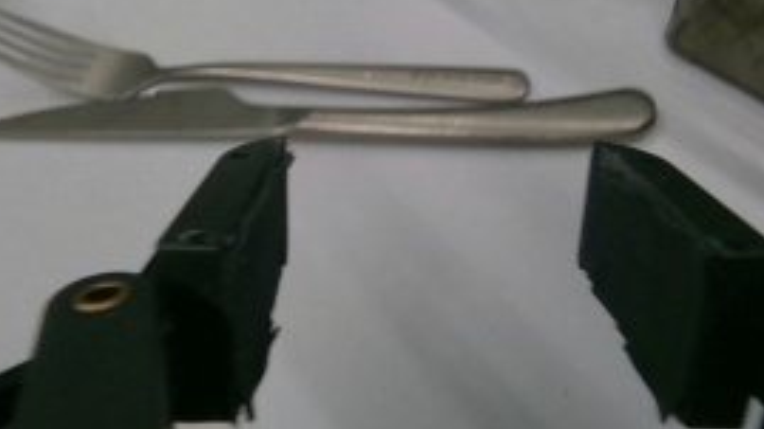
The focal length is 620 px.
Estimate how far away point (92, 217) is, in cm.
19.1
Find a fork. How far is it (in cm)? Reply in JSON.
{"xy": [89, 69], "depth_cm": 22.7}
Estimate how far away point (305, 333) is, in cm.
16.0
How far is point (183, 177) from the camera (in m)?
0.195
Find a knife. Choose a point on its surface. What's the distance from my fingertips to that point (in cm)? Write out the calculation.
Where the fingertips would meet: at (423, 172), depth ≈ 11.2 cm
Knife: at (188, 115), depth ≈ 20.6 cm
Ahead = object depth - fingertip depth = 20.6 - 11.2 = 9.4 cm
Right of the fingertips ≈ -7.1 cm
Down from the fingertips ≈ -1.4 cm
Straight-line distance = √(ahead² + right² + down²) = √(9.4² + (-7.1)² + (-1.4)²) = 11.9 cm
